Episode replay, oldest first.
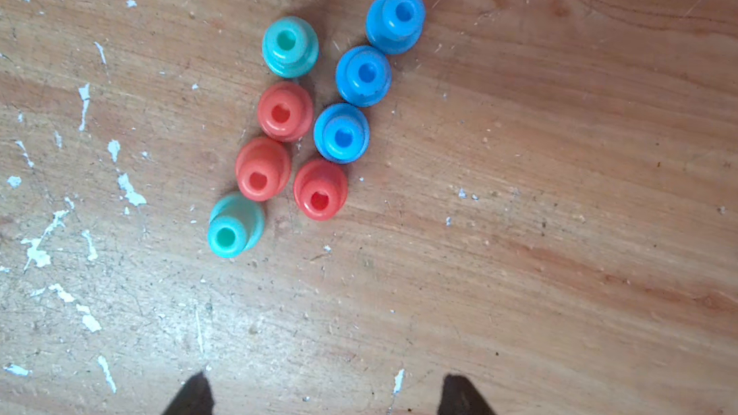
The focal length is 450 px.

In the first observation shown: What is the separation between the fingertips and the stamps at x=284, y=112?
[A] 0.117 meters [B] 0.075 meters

A

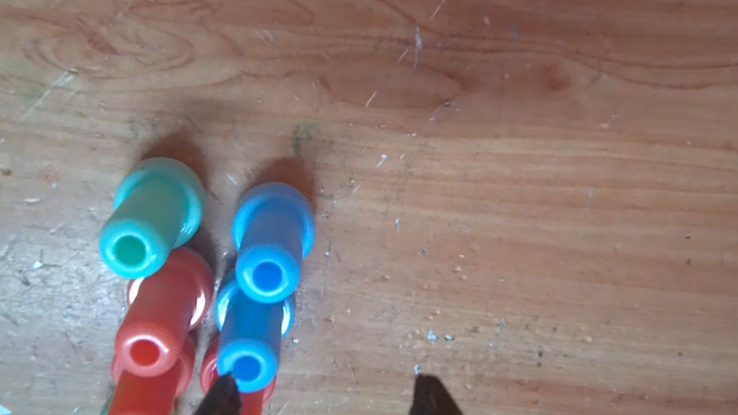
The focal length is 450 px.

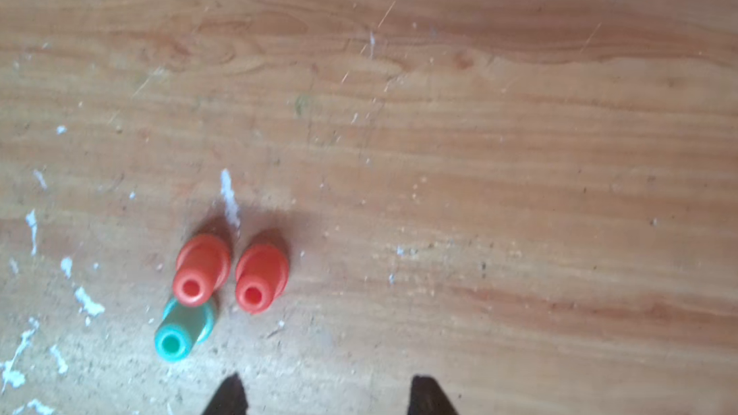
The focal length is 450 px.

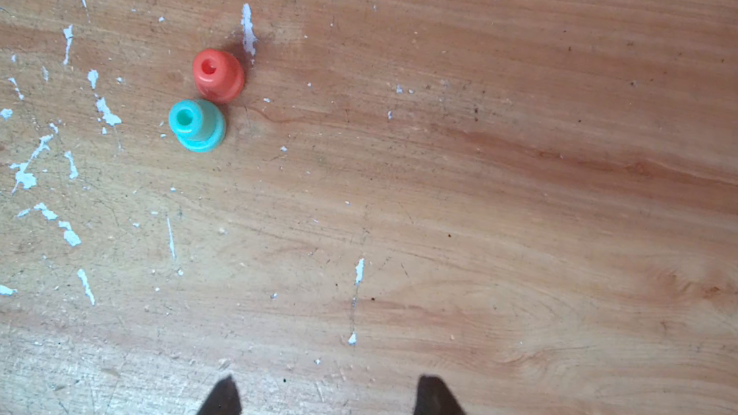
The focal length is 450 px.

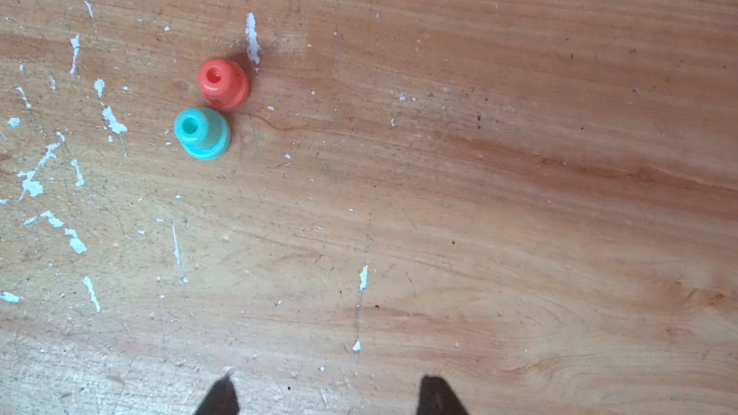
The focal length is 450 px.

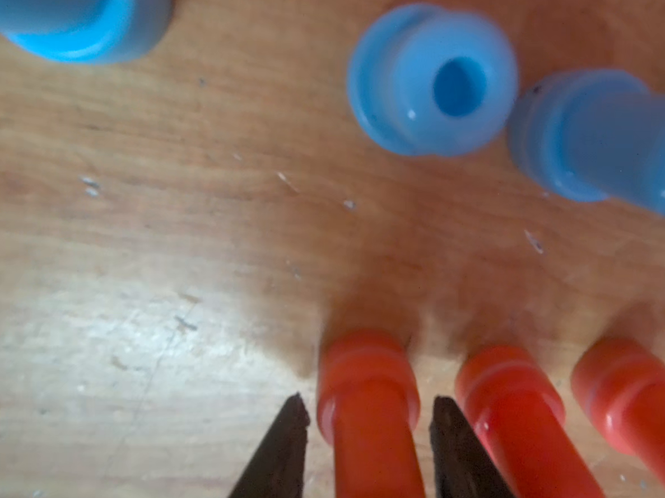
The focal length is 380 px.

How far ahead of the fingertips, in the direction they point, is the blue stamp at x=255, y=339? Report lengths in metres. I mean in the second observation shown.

0.027 meters.

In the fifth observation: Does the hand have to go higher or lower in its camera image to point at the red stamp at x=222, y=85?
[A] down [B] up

B

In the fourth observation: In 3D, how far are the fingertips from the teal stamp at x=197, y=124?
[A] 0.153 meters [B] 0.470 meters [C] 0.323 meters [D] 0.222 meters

A

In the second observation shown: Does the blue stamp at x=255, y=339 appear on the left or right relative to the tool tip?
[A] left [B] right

A

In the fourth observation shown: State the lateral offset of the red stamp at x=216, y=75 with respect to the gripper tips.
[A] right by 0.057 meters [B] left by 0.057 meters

B

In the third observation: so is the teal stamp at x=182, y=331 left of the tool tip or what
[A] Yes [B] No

A

